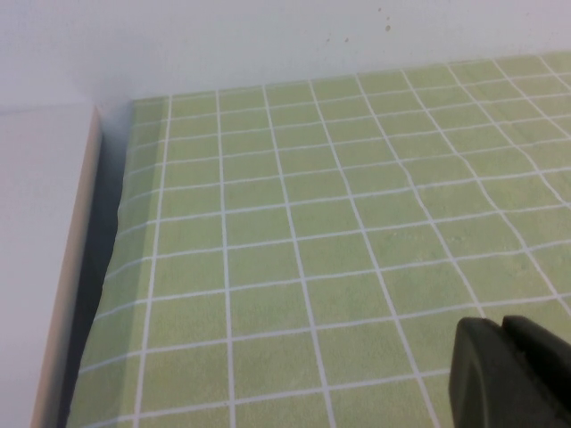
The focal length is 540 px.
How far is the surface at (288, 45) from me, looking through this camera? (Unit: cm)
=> 58.3
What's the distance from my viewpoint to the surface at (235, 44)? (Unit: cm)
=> 57.4
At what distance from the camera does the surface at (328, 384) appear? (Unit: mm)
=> 296
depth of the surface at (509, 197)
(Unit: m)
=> 0.418
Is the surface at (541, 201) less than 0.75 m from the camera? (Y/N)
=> Y
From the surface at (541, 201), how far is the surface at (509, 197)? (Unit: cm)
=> 2.2
